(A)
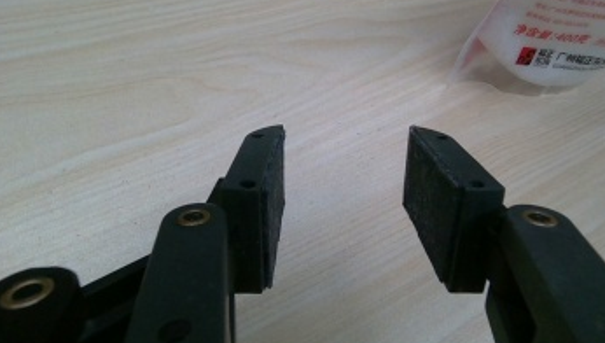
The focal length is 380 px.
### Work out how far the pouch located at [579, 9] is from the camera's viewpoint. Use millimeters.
152 millimetres

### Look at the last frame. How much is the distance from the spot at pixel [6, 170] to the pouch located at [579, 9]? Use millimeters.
238 millimetres

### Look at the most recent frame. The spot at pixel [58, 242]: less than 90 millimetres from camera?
no

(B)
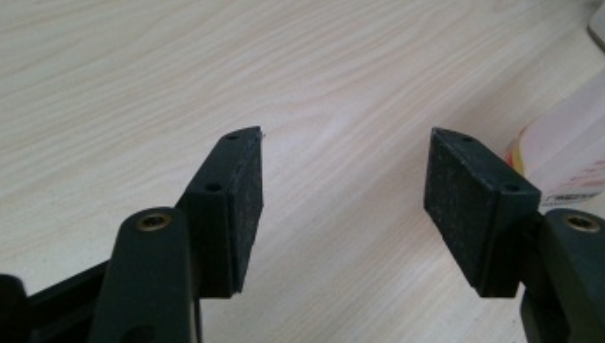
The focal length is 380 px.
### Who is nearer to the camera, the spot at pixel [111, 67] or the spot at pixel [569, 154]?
the spot at pixel [569, 154]

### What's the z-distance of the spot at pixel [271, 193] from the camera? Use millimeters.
199 millimetres

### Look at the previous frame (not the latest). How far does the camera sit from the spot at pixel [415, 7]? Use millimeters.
227 millimetres

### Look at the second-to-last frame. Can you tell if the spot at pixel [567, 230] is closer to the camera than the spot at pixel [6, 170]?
yes

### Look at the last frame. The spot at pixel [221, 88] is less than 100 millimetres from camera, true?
no

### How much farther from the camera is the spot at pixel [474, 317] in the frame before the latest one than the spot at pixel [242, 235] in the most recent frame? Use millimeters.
50 millimetres

